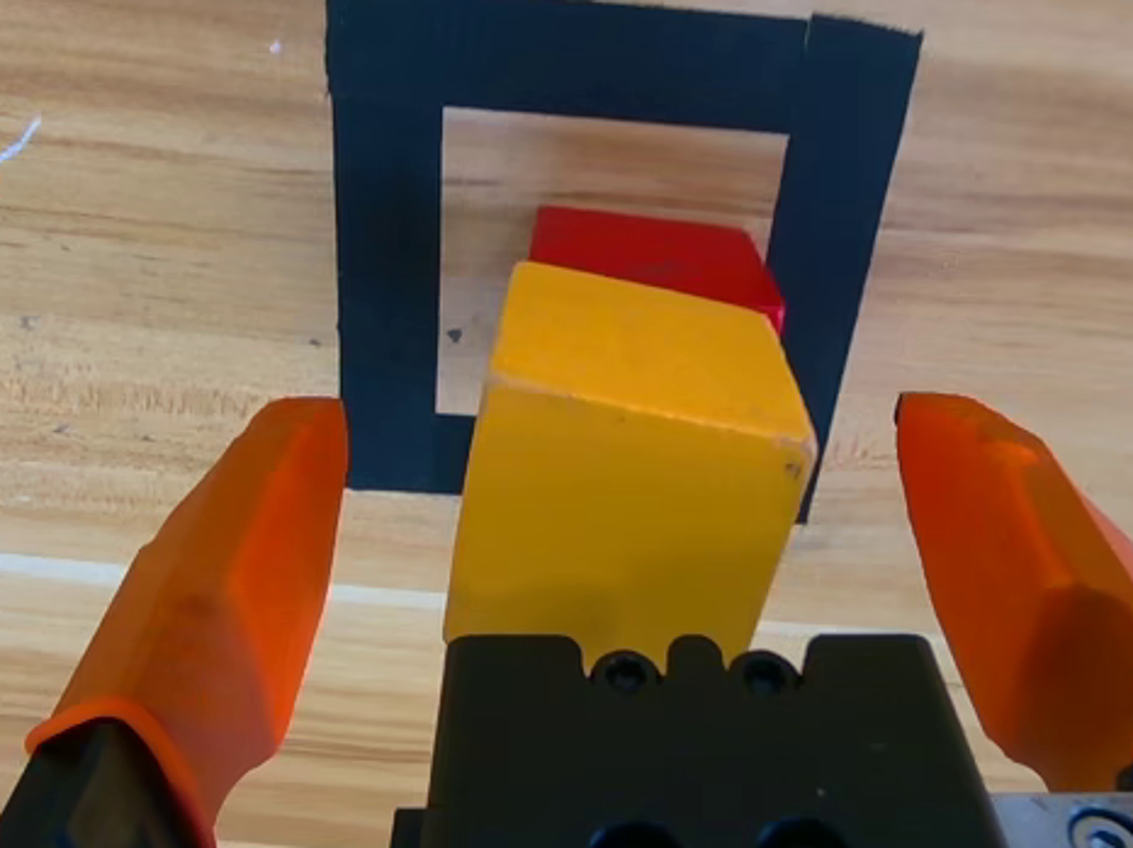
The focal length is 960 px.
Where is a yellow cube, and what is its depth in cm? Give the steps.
Pixel: (638, 465)
Opposite edges: (474, 447), (795, 511)
Size in pixels = √((795 − 474)² + (511 − 447)²) = 327 px
True size ≈ 3.8 cm
Distance = focal length × true size ÷ size in pixels = 960 × 3.8 ÷ 327 = 11.2 cm
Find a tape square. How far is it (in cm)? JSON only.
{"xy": [611, 30], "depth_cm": 16.4}
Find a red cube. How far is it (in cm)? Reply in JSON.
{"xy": [657, 253], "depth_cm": 16.3}
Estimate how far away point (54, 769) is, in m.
0.08
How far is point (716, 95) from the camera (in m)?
0.17
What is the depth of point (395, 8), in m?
0.16
